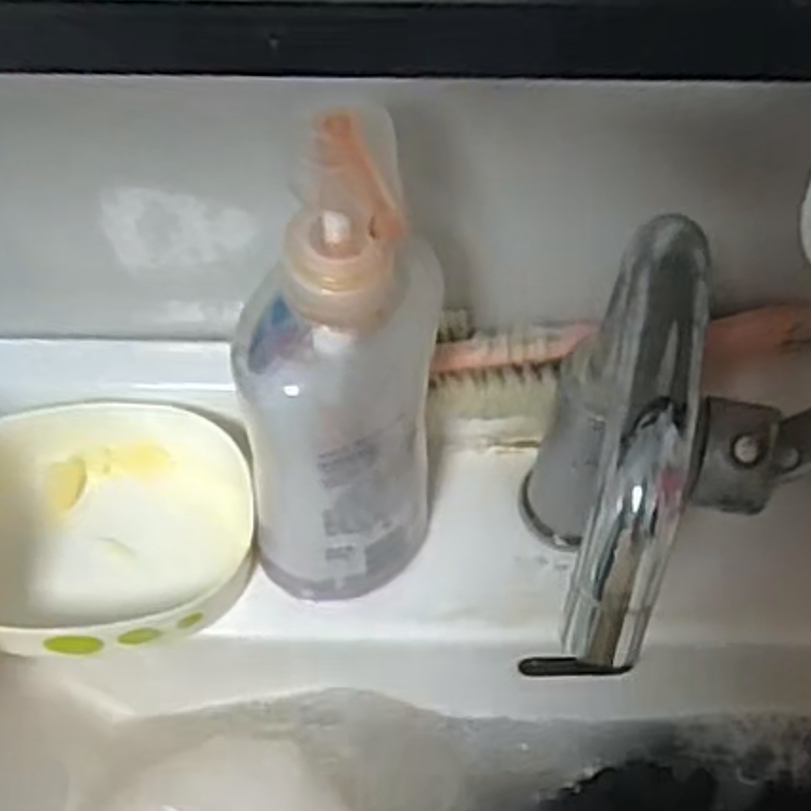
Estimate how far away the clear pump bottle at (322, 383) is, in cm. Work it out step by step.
Edges: (350, 108), (319, 599)
Physical size ≈ 17.6 cm
Size in the image = sqrt((350 - 319)^2 + (599 - 108)^2) = 492 px
Focal length ≈ 1100 px
Depth = focal length * physical size / size in the image = 1100 * 17.6 / 492 = 39.3 cm
